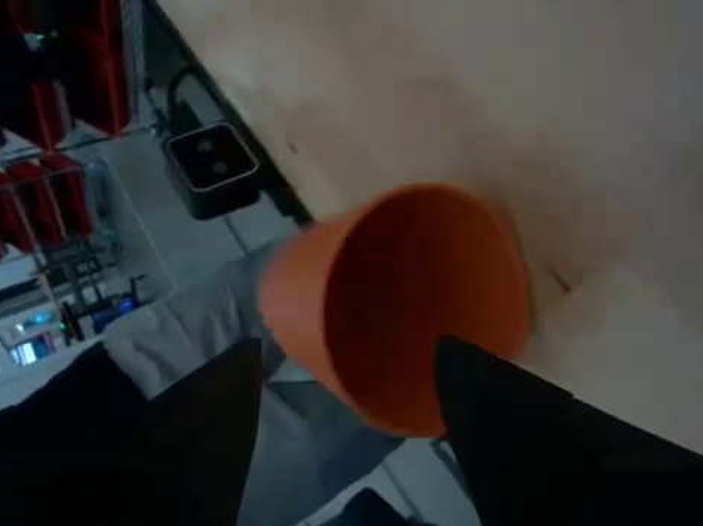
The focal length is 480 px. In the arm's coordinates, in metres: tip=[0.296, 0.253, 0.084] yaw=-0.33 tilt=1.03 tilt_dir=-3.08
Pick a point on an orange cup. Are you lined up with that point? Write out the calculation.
Orange cup: pixel (402, 274)
Where the gripper would land if lowered vertically: (580, 229)
Error right in the image ≈ -0.054 m
Error up in the image ≈ -0.049 m
Image right, in the arm's axes = (cos(yaw), sin(yaw)) = (cos(-0.33), sin(-0.33)) = (0.946, -0.324)
Image up, in the arm's axes = (-sin(yaw), cos(yaw)) = (0.324, 0.946)
Move = error right × image right + error up × image up = -0.054 × (0.946, -0.324) + (-0.049) × (0.324, 0.946) = (-0.067, -0.029) m
New position = tip + move = (0.296, 0.253) + (-0.067, -0.029) = (0.229, 0.224) m
Distance to move = √((-0.067)² + (-0.029)²) = 0.073 m
Lined up (within 0.02 m)? 0.073 ≥ 0.02, so no
